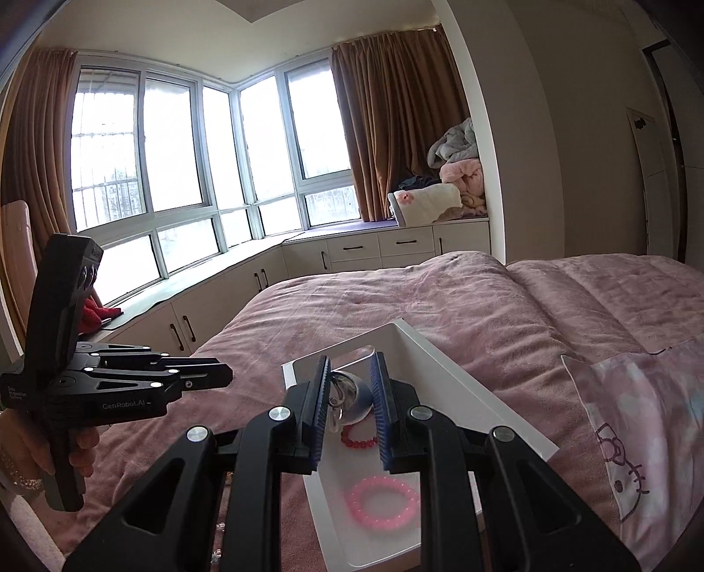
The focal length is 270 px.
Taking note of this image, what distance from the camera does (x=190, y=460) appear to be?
51mm

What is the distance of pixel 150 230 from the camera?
54.87 inches

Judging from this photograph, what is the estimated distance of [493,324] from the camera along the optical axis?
40.4 cm

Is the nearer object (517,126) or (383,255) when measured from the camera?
(517,126)

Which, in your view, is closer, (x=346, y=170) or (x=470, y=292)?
(x=470, y=292)

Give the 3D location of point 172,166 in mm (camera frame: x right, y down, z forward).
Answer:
(-1380, -968, 1575)

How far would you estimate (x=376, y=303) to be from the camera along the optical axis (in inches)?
26.61

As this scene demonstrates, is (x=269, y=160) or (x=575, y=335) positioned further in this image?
(x=269, y=160)

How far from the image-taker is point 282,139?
2.223m

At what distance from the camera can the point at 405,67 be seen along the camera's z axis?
157.5cm

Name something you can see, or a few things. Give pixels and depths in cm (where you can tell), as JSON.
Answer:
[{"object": "red bracelet", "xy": [359, 438]}, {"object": "box", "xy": [440, 365], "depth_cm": 27.3}, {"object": "bed", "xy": [440, 299], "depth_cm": 57.7}, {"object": "shiny silver ball charm", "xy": [350, 394]}]

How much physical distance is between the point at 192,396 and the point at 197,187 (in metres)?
2.037

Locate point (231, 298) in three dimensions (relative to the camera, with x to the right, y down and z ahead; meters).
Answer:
(-0.652, 0.028, 1.369)

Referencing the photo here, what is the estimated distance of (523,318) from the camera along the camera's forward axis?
38.7cm

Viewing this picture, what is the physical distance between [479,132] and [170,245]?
217.1 centimetres

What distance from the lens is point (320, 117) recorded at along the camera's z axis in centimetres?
205.2

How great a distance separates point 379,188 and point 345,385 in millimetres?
2087

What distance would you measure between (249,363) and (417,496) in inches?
16.55
